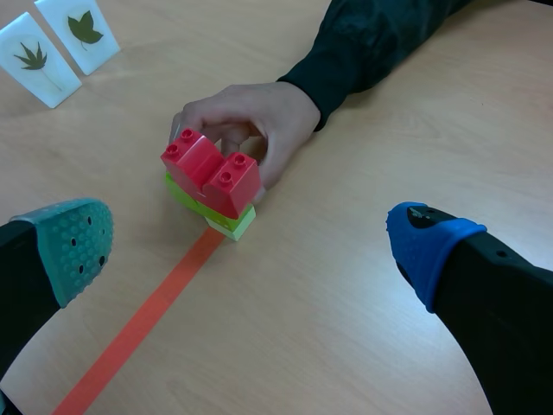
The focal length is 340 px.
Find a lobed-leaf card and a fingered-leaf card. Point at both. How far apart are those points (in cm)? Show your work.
Lobed-leaf card: pixel (84, 28), depth ≈ 40.6 cm
Fingered-leaf card: pixel (38, 59), depth ≈ 37.7 cm
Difference across the image ≈ 6.1 cm
Depth difference = 40.6 - 37.7 = 2.9 cm
Straight-line distance = √(difference across the image² + depth difference²) = √(6.1² + 2.9²) = 6.8 cm
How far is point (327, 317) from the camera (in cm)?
28.0
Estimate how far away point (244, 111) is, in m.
0.289
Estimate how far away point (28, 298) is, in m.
0.082
